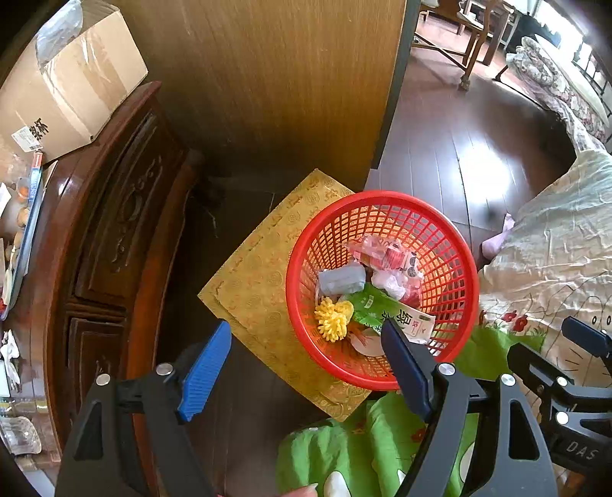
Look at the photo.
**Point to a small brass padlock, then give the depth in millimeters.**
no small brass padlock in view

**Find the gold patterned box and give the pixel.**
<256, 283>

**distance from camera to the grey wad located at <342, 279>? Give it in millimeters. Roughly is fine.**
306

